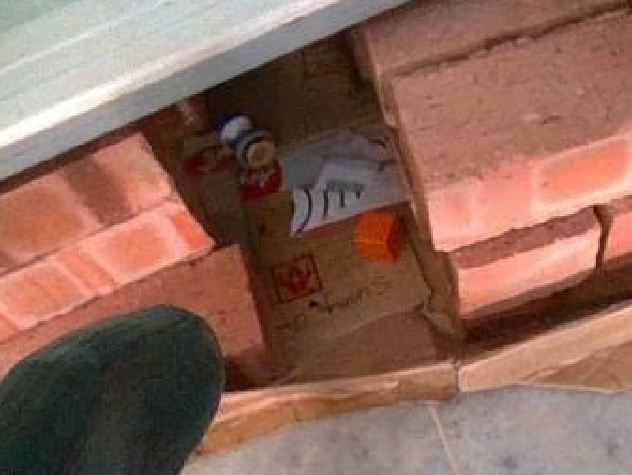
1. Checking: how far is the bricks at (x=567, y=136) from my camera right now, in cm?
about 38.7 centimetres
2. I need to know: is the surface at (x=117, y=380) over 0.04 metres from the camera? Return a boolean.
true
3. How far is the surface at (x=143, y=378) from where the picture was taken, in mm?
about 82 millimetres
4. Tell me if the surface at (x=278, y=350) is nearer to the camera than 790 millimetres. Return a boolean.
true
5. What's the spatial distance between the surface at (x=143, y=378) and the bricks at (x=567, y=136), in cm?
about 34.5 centimetres
